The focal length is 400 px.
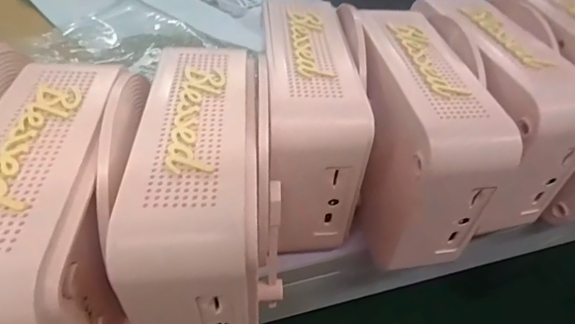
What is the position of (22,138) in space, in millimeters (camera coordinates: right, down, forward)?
(-93, -8, 143)

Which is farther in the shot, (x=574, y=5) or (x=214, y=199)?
(x=574, y=5)

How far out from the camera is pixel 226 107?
6.42 inches

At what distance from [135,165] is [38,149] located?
3.6 centimetres

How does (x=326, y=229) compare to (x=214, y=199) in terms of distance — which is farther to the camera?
(x=326, y=229)

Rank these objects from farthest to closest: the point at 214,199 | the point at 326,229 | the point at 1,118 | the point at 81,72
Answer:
the point at 326,229 → the point at 81,72 → the point at 1,118 → the point at 214,199

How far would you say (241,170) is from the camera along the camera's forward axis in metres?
0.140

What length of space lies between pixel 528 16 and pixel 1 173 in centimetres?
26.3

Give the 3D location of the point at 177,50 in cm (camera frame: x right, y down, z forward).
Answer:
(-5.2, -5.3, 19.2)

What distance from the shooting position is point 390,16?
0.731 ft

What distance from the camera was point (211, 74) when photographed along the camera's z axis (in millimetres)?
177

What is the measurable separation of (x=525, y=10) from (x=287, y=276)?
204 millimetres

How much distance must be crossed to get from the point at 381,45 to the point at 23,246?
16.8 centimetres

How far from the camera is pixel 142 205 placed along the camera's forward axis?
126mm

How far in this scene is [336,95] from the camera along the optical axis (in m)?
0.170

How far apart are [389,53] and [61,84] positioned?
0.485 ft

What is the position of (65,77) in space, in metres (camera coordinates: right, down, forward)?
(-0.095, -0.036, 0.173)

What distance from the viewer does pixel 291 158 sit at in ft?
0.550

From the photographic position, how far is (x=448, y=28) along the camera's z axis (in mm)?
213

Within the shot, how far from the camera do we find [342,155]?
170mm

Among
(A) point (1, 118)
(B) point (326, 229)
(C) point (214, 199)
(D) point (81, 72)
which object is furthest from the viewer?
(B) point (326, 229)

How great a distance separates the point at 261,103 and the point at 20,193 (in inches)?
3.40

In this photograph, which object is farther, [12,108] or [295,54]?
[295,54]
